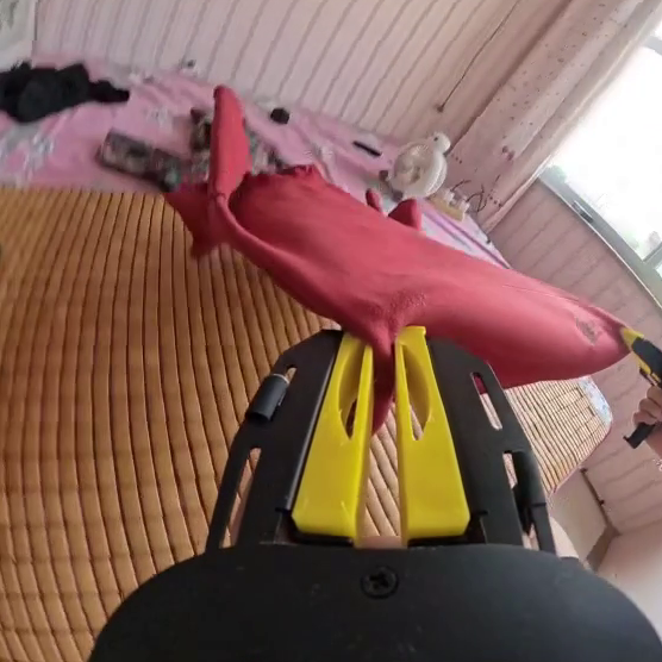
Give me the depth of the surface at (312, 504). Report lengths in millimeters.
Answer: 67 mm
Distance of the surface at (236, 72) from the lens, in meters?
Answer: 1.364 m
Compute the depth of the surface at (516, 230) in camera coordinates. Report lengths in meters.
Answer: 1.782 m
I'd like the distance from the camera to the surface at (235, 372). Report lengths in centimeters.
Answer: 50.7 cm
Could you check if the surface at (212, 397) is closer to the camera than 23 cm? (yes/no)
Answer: No
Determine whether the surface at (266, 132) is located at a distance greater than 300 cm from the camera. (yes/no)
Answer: No
